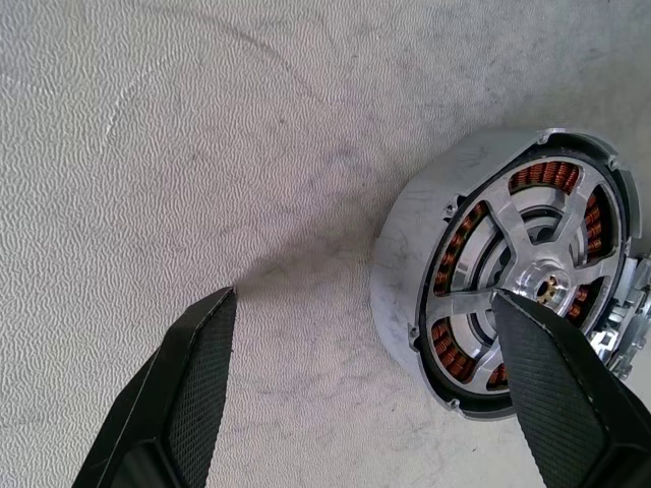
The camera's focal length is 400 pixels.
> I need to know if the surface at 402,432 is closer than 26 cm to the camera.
yep
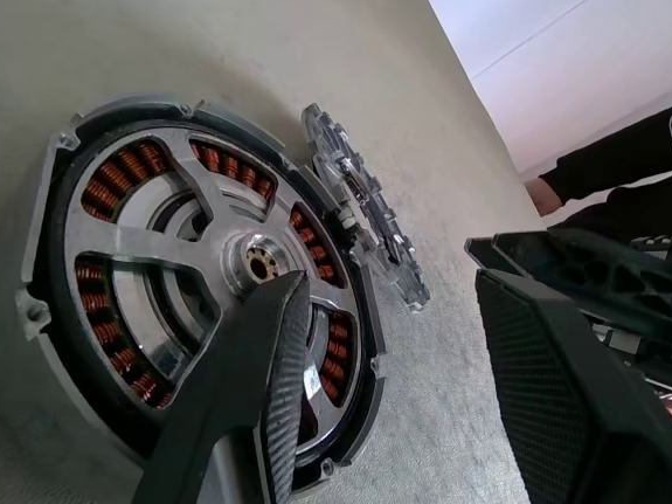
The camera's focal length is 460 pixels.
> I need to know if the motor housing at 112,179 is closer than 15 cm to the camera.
yep
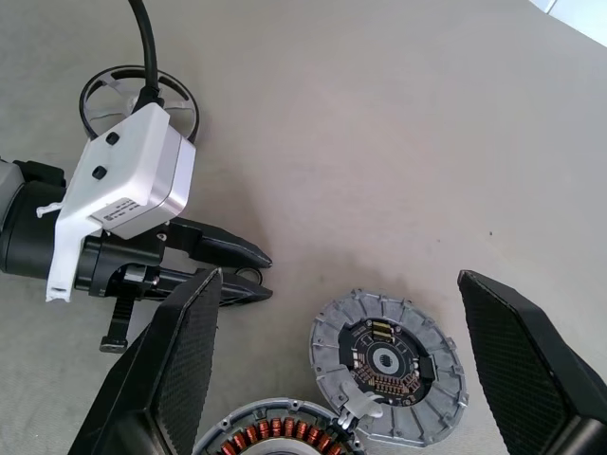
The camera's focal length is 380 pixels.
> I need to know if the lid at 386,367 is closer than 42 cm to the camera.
yep
